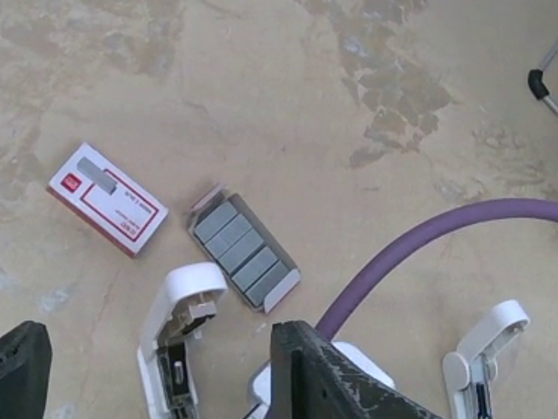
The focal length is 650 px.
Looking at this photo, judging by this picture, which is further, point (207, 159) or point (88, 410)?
point (207, 159)

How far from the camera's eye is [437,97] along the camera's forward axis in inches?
21.17

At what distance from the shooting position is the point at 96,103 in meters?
0.418

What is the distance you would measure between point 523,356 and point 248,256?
237mm

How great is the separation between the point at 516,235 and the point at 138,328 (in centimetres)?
31.3

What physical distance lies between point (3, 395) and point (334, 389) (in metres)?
0.055

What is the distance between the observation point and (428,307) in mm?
489

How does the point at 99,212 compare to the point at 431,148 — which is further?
the point at 431,148

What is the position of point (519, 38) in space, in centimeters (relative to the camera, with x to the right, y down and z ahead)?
(20.5, -14.7, 59.1)

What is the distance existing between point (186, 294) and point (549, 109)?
1.366 ft

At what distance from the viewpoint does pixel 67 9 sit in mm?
424

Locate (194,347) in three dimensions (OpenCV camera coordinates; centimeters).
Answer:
(-5.5, 8.8, 40.9)

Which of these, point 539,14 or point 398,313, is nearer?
point 398,313

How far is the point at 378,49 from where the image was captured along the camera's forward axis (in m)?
0.525

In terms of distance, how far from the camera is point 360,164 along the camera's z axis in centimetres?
49.3

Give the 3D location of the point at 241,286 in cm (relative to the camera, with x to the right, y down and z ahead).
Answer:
(-2.6, 5.0, 42.3)

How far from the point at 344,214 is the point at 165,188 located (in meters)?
0.133

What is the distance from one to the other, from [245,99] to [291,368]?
1.153 feet

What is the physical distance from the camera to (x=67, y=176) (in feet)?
1.259

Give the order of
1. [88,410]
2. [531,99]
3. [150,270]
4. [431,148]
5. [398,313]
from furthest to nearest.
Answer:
[531,99]
[431,148]
[398,313]
[150,270]
[88,410]

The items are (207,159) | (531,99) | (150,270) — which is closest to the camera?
(150,270)

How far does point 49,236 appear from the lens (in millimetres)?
386

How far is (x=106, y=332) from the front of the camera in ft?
1.273
